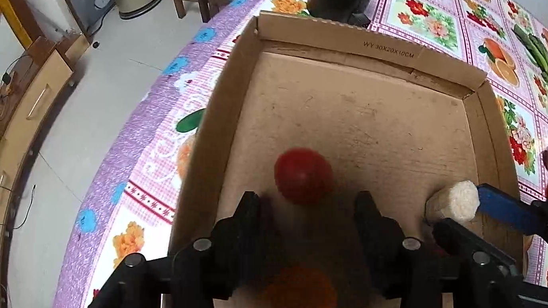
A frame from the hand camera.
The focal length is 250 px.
Would a finger opening of 0.06 m be too small for the dark red tomato at pixel (304,179)?
[1] No [2] Yes
=> 1
left or right: which way does the orange at pixel (302,296) go to reach the cardboard tray at pixel (403,120)?
[1] left [2] right
=> 2
Assuming the dark red tomato at pixel (304,179) stays put, should the orange at pixel (302,296) be carried down or up in the picture to reach it?
[1] down [2] up
=> 2
The cardboard tray at pixel (403,120) doesn't move, so does the dark red tomato at pixel (304,179) have to travel farther from the camera or closer to the camera to get to it?
[1] farther [2] closer
=> 1
I need the dark red tomato at pixel (304,179) at the cardboard tray at pixel (403,120). Do I move it left or right in the picture?
[1] left [2] right
=> 2
